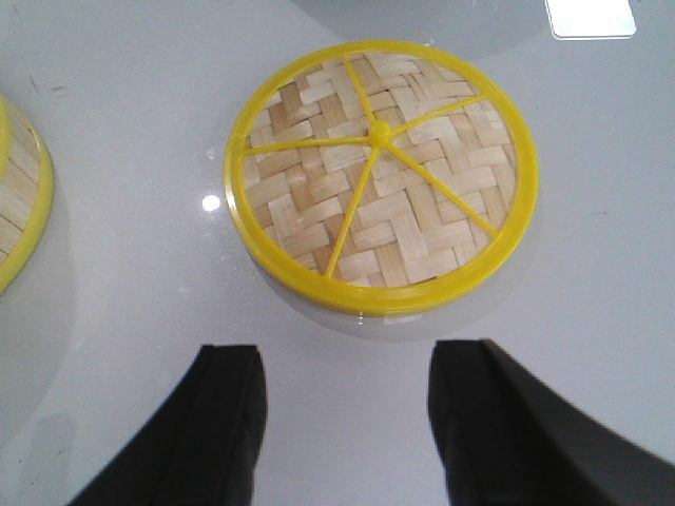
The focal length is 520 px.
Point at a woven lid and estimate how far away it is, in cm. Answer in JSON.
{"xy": [381, 163], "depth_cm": 34.4}
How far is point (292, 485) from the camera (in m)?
0.30
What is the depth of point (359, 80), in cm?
38.2
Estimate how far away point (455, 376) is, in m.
0.10
